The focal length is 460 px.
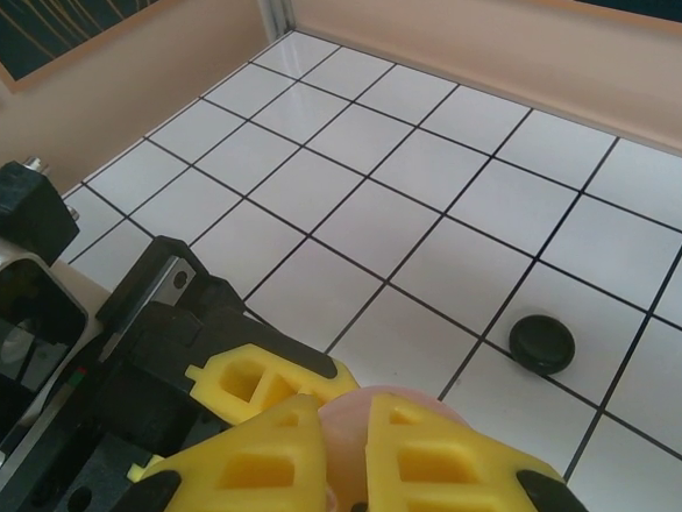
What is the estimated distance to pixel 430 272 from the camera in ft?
1.429

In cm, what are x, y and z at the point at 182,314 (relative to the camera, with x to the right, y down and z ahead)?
(-4.5, 1.7, 13.0)

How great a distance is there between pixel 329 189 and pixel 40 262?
1.457ft

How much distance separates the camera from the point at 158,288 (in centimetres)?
14.1

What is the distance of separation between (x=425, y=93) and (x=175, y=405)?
54.4 centimetres

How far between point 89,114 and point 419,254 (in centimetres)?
48.2

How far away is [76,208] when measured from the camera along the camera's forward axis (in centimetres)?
55.1

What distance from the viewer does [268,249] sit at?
0.477 m

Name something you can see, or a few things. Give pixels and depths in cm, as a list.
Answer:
- black case (542, 342): 36.2 cm

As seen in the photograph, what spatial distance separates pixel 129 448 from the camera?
0.369 ft

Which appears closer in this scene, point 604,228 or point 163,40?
point 604,228

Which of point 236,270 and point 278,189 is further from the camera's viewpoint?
point 278,189

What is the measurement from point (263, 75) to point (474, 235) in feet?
1.339

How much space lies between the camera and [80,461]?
119 millimetres

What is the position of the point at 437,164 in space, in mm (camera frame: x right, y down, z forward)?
(108, -103, 518)

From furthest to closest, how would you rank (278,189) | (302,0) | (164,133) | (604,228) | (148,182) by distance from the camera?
(302,0) > (164,133) > (148,182) > (278,189) > (604,228)

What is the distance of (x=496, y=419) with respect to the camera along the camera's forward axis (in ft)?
1.153

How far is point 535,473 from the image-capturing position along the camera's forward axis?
6.2 centimetres
